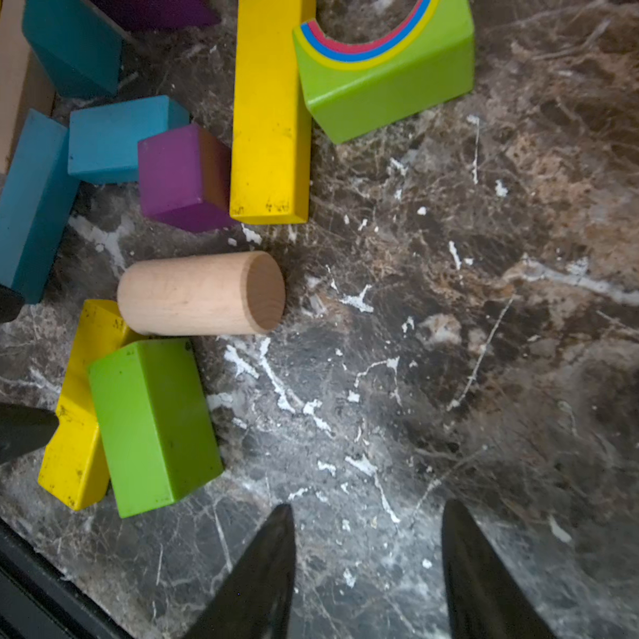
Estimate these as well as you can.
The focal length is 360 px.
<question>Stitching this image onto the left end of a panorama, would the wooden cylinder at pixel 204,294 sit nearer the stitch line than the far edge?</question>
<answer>no</answer>
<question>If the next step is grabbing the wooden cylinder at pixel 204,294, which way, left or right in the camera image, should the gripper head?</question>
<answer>left</answer>
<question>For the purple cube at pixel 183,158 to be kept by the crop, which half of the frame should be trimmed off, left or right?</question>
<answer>right</answer>
